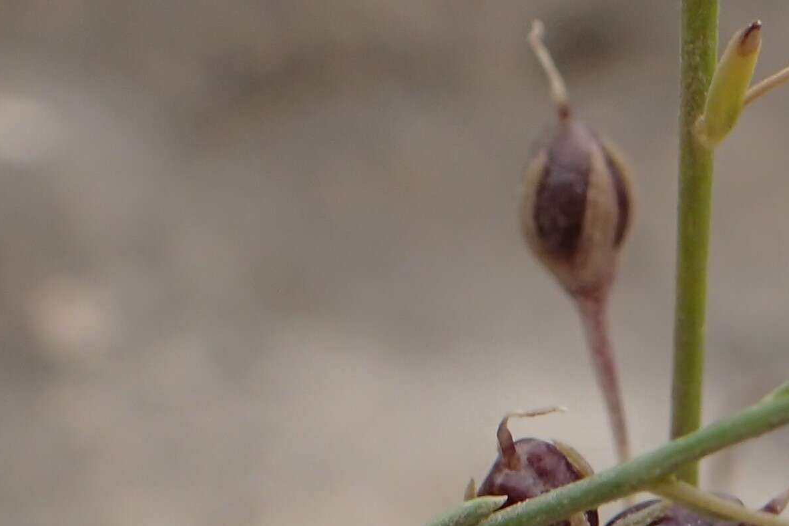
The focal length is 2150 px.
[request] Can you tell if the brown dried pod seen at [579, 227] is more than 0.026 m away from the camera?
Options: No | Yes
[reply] Yes
